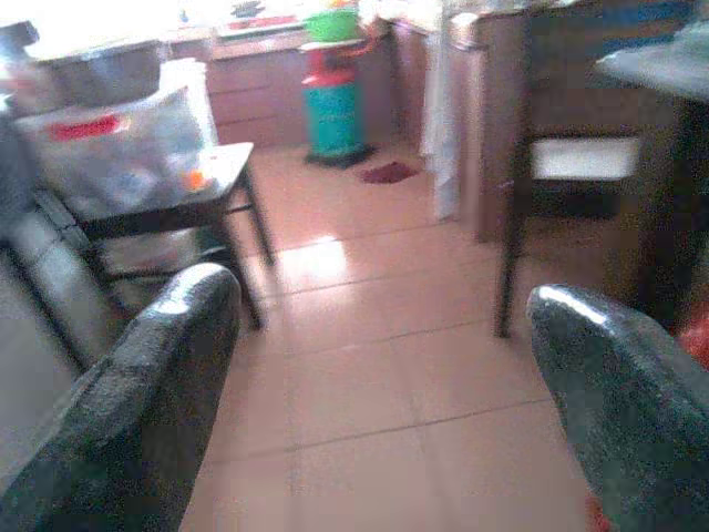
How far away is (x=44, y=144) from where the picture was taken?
0.93m

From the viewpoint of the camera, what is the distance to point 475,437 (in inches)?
37.47

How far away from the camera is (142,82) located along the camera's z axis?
0.95 metres

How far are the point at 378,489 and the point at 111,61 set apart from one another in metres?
1.01

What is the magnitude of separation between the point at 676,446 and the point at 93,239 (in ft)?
3.98

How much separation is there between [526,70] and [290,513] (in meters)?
1.16

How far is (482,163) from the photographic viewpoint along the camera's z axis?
4.470ft

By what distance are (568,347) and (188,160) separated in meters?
1.14

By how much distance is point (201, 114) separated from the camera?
121.9 cm

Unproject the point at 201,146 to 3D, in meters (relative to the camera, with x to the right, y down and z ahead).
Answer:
(-0.423, -0.319, 1.203)

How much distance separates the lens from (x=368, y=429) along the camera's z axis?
0.99m

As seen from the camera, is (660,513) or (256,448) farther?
(256,448)

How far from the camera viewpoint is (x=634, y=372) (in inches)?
2.64

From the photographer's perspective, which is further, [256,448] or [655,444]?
[256,448]

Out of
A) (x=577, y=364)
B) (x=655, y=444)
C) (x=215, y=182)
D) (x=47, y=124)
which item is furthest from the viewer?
(x=215, y=182)

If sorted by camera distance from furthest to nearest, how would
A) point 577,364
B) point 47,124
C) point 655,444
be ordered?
point 47,124
point 577,364
point 655,444

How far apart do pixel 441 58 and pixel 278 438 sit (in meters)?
1.16

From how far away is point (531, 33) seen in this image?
108.2 cm

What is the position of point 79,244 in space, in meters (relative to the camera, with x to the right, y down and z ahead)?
(-0.664, -0.052, 1.061)

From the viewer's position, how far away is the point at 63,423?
0.186ft

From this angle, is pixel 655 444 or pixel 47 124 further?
pixel 47 124

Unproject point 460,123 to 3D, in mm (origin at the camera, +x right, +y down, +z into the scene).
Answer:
(325, -459, 1447)
